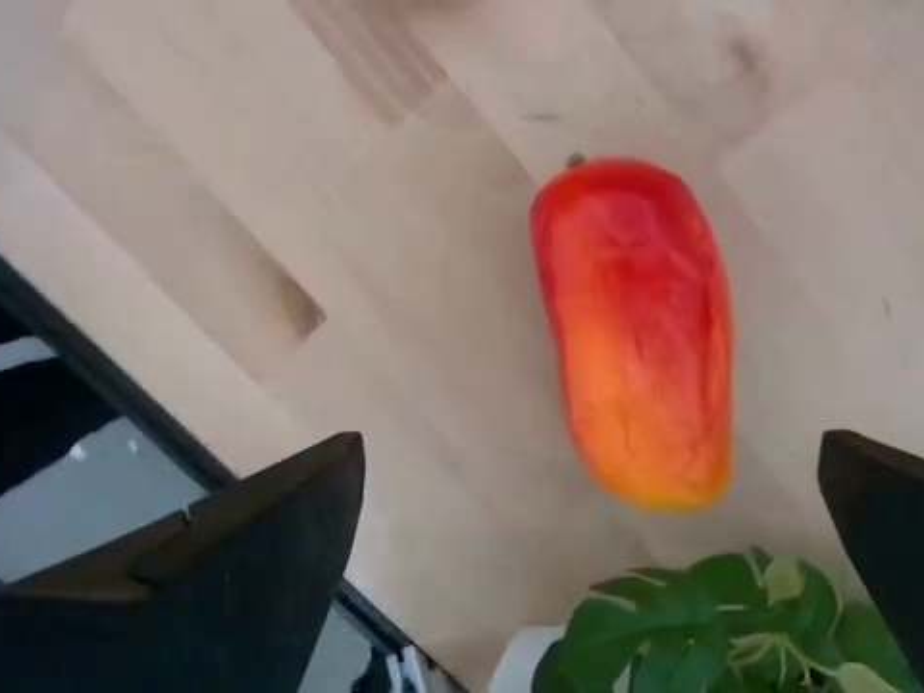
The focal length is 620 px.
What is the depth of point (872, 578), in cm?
9.2
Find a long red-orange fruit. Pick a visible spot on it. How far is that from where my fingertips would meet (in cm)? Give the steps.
Where the fingertips would meet: at (591, 454), depth: about 10.9 cm
Long red-orange fruit: at (628, 256), depth: about 16.6 cm
Forward = object depth - fingertip depth = 16.6 - 10.9 = 5.7 cm
Right of the fingertips: about 1.5 cm
Down from the fingertips: about -4.3 cm
Total distance = sqrt(forward^2 + right^2 + down^2) = sqrt(5.7^2 + 1.5^2 + (-4.3)^2) = 7.3 cm
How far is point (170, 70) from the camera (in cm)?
20.7
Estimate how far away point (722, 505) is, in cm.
24.6
